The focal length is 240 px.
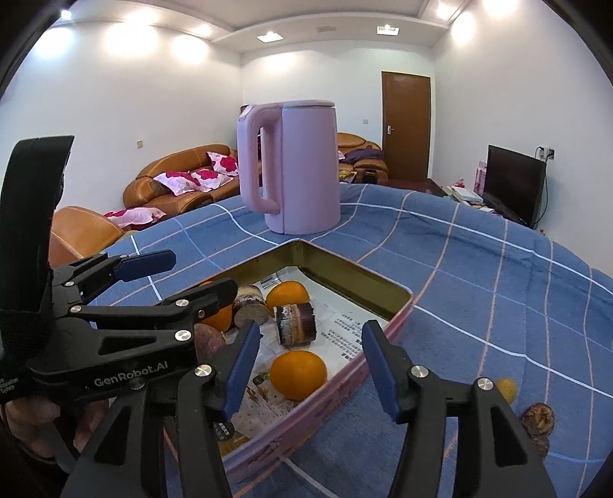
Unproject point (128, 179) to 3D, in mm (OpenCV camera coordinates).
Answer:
(-1981, -929, 1904)

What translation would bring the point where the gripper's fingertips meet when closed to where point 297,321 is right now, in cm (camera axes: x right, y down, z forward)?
(-1.0, 0.8, 4.9)

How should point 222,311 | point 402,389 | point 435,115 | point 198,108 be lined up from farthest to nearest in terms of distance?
point 435,115 → point 198,108 → point 222,311 → point 402,389

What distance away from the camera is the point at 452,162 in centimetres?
263.6

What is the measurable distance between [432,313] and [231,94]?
4.623 meters

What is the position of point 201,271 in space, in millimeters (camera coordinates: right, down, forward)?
(-146, 11, 296)

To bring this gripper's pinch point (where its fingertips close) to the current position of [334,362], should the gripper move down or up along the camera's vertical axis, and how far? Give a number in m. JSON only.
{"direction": "down", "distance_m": 0.044}

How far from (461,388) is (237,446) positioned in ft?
0.451

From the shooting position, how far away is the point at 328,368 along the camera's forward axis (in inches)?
6.80

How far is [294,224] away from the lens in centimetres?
37.4

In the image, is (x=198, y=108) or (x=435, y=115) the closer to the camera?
(x=198, y=108)

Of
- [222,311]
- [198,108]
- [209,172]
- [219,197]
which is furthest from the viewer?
[198,108]

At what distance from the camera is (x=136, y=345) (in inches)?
2.76

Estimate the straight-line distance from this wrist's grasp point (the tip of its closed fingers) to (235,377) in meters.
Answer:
0.062

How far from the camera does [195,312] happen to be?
4.34 inches

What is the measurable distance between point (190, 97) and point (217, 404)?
148.91 inches

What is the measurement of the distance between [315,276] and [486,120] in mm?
2610

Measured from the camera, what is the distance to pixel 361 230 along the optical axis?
0.378 m

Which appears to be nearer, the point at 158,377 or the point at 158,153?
the point at 158,377

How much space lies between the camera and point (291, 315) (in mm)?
180

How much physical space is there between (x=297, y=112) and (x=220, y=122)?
389.4cm

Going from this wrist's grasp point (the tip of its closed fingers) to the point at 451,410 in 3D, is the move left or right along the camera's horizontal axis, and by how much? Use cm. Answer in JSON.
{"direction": "right", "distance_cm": 4.9}

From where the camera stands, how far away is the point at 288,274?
27.5 cm

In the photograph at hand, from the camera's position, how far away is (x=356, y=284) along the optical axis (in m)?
0.225

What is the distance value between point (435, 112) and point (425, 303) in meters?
4.407

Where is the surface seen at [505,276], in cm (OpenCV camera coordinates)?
(26.6, 1.7, 23.7)

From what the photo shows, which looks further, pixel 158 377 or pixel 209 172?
pixel 209 172
